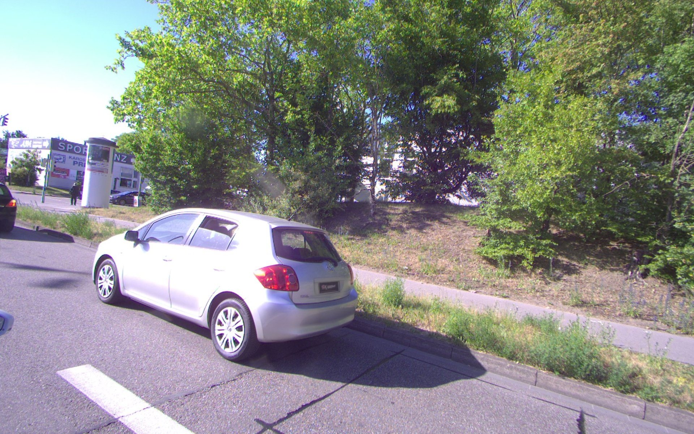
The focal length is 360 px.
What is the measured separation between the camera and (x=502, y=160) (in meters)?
10.4

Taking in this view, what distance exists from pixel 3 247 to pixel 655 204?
15.6 metres

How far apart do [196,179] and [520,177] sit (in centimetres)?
1363

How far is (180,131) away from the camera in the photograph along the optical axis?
1612cm

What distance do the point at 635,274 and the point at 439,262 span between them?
470cm

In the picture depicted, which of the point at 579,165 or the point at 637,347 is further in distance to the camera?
the point at 579,165

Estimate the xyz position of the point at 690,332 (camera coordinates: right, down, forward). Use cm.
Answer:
(639, 191, 668)

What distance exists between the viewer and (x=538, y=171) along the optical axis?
10139 millimetres

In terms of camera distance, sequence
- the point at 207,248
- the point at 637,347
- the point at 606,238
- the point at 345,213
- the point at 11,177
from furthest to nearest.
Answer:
the point at 11,177 > the point at 345,213 > the point at 606,238 > the point at 637,347 > the point at 207,248

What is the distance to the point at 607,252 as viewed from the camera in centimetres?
995

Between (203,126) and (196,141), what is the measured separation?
0.88 meters

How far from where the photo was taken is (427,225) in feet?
43.2

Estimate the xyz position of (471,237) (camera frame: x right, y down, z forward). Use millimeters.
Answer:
(4075, 347, 11872)

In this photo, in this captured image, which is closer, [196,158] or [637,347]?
[637,347]

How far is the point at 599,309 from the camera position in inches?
300

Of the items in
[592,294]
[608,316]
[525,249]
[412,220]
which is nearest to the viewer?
[608,316]

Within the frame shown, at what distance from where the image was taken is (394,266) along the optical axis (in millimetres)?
10145

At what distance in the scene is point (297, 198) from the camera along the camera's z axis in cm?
1346

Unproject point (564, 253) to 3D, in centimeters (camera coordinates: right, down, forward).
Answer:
(616, 73, 1018)

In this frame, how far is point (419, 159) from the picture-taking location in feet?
52.7

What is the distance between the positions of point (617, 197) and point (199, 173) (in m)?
15.7

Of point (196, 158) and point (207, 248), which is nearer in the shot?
point (207, 248)

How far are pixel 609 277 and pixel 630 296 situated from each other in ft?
3.39
